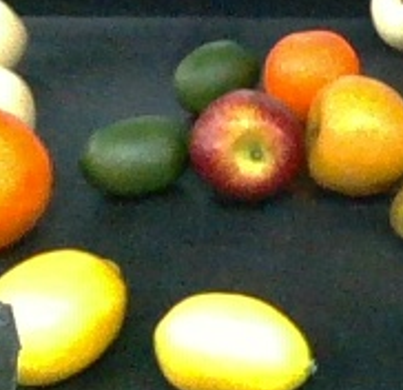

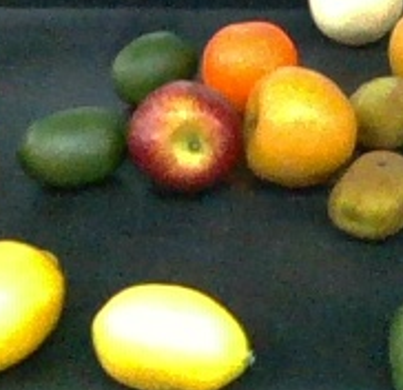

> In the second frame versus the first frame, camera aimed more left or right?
right
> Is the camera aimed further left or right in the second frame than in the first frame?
right
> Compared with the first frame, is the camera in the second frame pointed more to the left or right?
right
